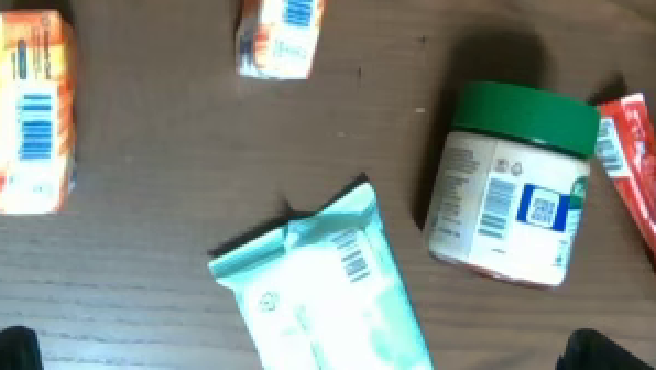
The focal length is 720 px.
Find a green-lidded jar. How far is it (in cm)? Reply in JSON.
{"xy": [514, 179], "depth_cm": 30.7}
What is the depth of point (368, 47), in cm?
35.3
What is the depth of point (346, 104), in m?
0.351
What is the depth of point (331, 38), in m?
0.347
